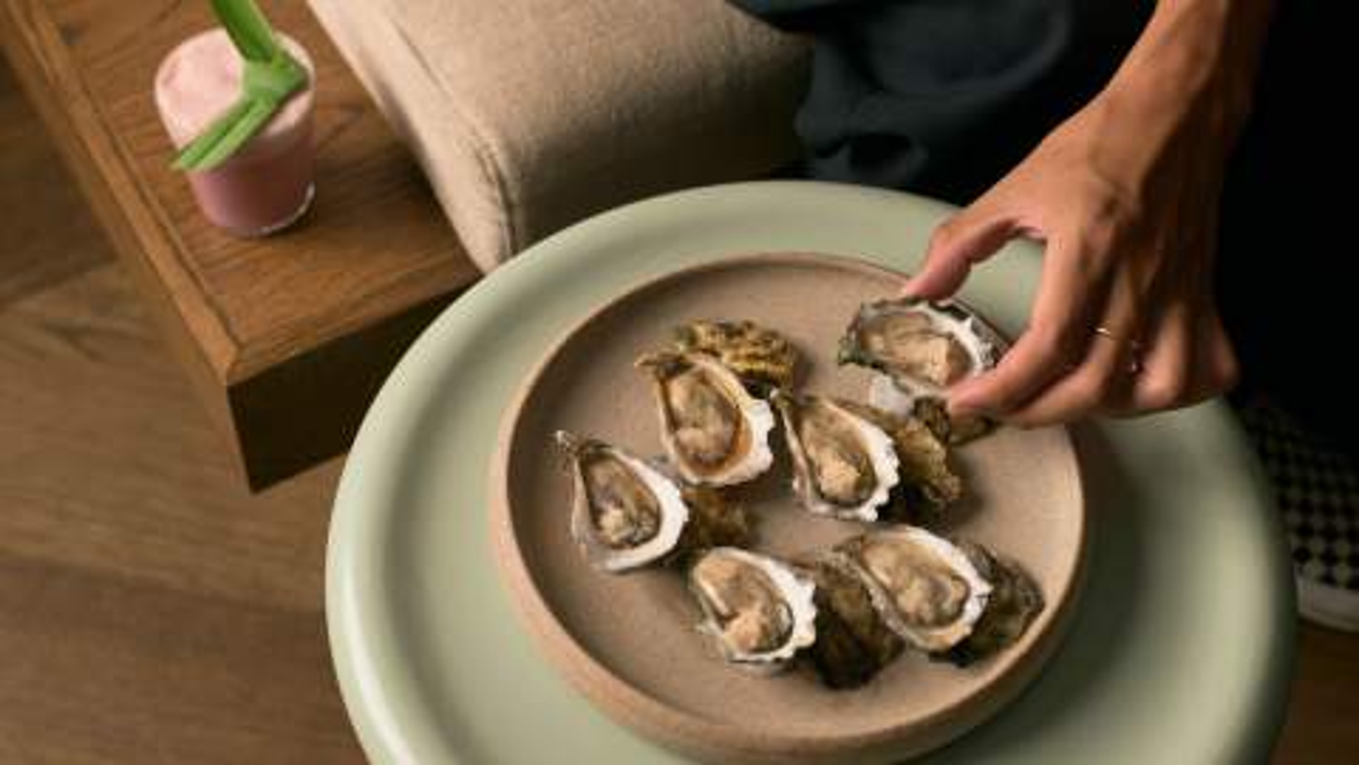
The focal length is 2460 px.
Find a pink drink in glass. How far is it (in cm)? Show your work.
Pixel: (261, 160)
Edge pixels: (188, 41), (284, 228)
Size in the image = sqrt((284 - 188)^2 + (228 - 41)^2) = 210 px
Physical size: about 10.8 cm
Distance from the camera = focal length * physical size / size in the image = 2460 * 10.8 / 210 = 126.5 cm
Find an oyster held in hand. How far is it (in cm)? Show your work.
Pixel: (921, 352)
Edge pixels: (842, 338), (995, 364)
Size in the image = sqrt((995 - 842)^2 + (364 - 338)^2) = 155 px
Physical size: about 6.7 cm
Distance from the camera = focal length * physical size / size in the image = 2460 * 6.7 / 155 = 106.3 cm
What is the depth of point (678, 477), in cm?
103.4
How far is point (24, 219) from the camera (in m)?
1.666
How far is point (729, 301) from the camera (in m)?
1.105
